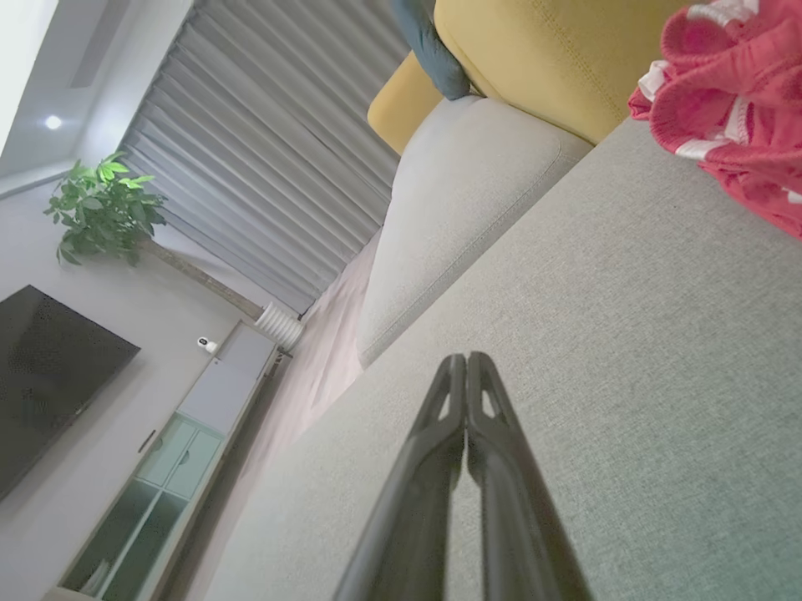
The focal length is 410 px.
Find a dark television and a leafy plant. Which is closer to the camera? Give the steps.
Dark television: at (11, 393), depth: about 199.9 cm
Leafy plant: at (99, 209), depth: about 280.0 cm
Compare the depths: 199.9 < 280.0
Closer: dark television
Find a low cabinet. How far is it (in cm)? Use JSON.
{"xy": [170, 468], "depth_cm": 210.8}
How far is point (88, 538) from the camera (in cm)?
178.8
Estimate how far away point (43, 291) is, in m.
2.514
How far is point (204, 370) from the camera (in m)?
2.618
